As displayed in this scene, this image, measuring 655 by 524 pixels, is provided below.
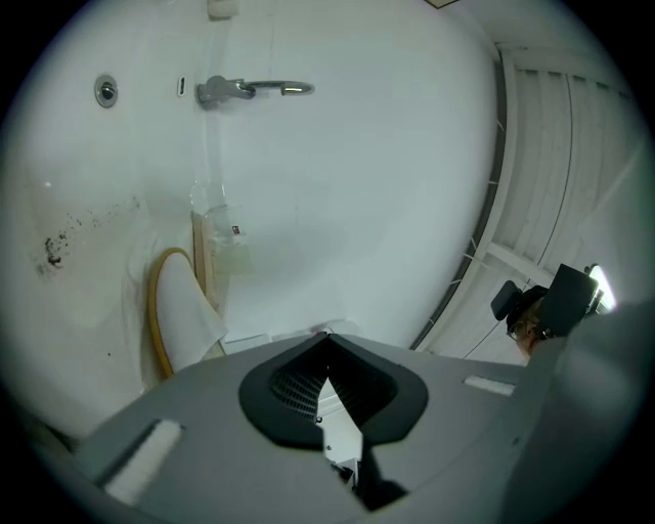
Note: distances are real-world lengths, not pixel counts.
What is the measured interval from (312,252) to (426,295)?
1.176m

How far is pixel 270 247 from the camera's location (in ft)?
1.602

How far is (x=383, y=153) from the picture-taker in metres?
0.470

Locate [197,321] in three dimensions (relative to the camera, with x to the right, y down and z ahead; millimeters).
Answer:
(-156, 74, 145)

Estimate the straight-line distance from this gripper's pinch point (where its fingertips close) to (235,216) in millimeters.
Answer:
374

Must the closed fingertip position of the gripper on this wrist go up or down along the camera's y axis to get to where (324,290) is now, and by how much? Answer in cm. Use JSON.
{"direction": "down", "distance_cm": 8.1}

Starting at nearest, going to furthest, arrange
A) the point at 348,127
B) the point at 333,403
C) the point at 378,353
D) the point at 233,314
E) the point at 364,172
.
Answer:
1. the point at 378,353
2. the point at 348,127
3. the point at 364,172
4. the point at 233,314
5. the point at 333,403

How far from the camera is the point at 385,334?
1.249 metres

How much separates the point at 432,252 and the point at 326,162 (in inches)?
34.67

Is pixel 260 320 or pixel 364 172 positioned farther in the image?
pixel 260 320

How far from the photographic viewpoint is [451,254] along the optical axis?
1067 mm

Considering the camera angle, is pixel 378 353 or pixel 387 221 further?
pixel 387 221

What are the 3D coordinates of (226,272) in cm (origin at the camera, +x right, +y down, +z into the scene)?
(-26.1, 3.3, 35.7)

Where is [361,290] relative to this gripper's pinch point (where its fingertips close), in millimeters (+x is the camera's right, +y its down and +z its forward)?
(167, 104, 675)

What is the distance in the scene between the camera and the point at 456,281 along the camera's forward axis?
133.3cm

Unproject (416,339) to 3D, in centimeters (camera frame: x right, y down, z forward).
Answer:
(125.2, 113.2, 189.0)

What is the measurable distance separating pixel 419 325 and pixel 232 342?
1.864 meters

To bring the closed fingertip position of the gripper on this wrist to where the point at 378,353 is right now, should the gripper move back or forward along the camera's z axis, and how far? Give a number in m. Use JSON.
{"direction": "back", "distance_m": 0.034}

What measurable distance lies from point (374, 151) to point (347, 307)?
72.6 centimetres

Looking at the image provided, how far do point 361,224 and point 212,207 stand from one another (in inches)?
19.72

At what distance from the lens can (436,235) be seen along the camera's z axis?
84.5 cm

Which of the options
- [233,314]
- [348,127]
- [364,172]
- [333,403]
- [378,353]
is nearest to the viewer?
[378,353]

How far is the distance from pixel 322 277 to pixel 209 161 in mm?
550

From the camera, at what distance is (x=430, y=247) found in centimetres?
87.0

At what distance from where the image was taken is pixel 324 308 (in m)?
0.744

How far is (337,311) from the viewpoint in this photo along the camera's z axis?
79.8cm

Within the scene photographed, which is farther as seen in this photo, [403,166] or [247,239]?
[403,166]
